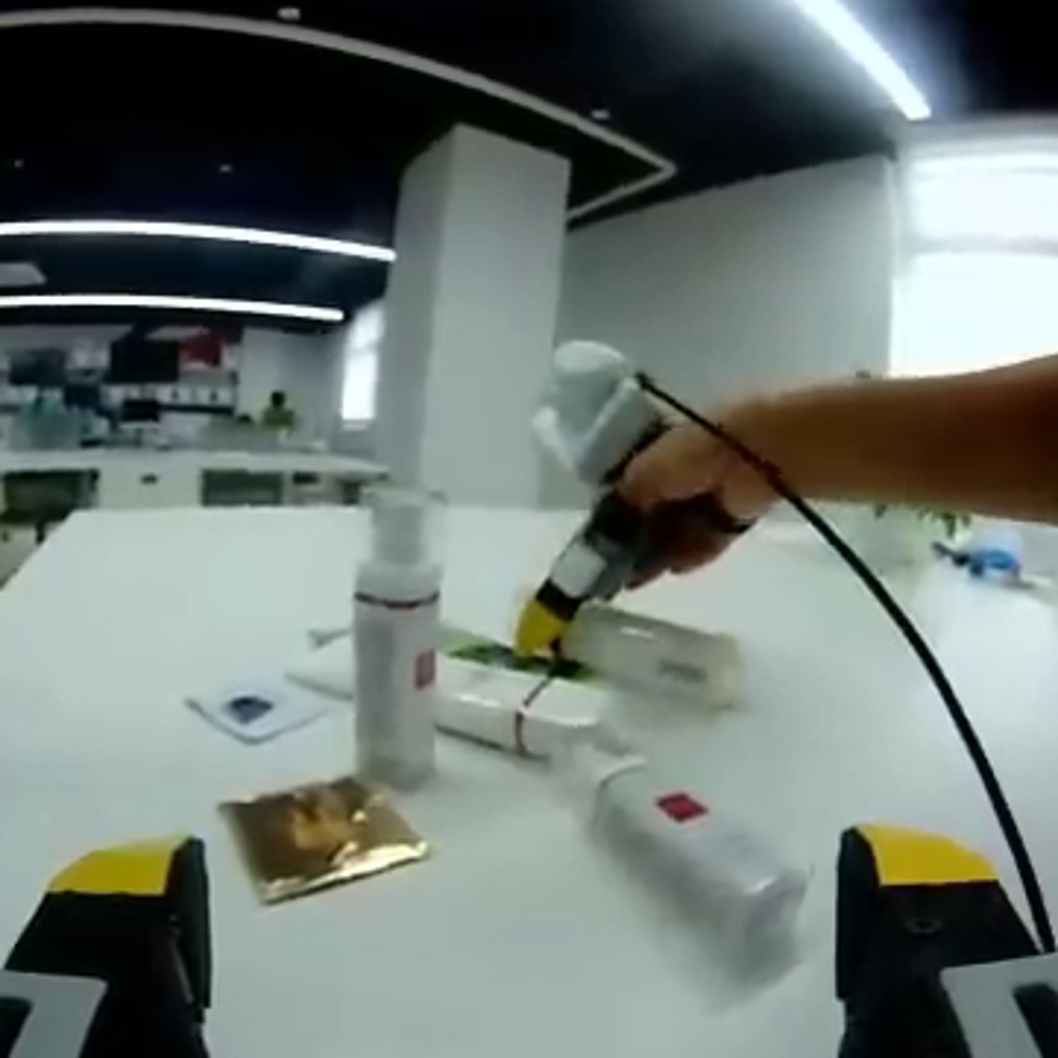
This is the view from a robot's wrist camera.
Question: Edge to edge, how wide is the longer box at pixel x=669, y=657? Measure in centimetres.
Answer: Probably around 4.7 cm.

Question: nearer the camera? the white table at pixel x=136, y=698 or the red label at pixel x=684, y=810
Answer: The red label sits closer.

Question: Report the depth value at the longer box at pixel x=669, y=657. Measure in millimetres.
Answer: It's about 359 mm away.

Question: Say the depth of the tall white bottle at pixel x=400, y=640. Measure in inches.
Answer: The depth is 9.3 in.

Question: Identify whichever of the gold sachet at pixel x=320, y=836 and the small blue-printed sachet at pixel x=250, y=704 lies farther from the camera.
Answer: It's the small blue-printed sachet.

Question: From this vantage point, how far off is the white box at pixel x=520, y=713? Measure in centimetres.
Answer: About 28.0 cm.

